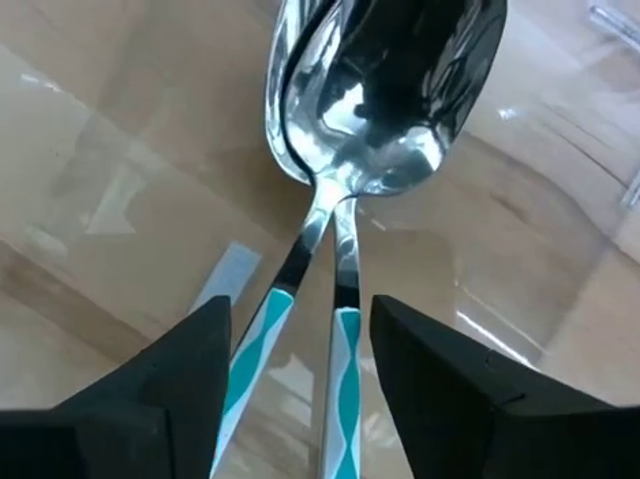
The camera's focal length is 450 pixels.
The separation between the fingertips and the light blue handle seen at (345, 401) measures 22 millimetres.
